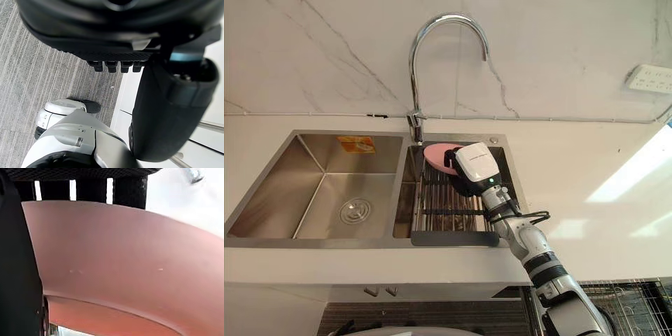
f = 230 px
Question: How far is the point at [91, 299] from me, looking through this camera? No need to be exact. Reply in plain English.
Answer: The point at [91, 299] sits about 3 inches away.

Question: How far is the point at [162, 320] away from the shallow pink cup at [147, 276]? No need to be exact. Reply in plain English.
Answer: Best guess: 1 inch.

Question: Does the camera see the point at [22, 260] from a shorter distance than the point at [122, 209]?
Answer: Yes.

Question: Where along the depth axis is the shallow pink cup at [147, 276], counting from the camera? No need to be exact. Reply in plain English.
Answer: Approximately 4 inches.

